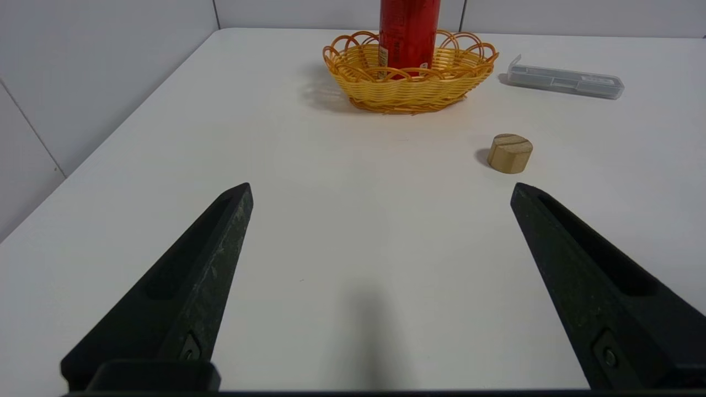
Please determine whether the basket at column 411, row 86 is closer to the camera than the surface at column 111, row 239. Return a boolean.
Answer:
False
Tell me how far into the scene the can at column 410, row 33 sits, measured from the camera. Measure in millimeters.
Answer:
~351 mm
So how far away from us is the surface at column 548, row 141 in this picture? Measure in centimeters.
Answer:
~33.5 cm
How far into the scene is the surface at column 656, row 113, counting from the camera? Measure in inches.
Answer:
~15.0 in
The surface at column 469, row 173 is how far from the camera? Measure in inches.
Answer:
~11.7 in
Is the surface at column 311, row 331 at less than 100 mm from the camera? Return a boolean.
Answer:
False
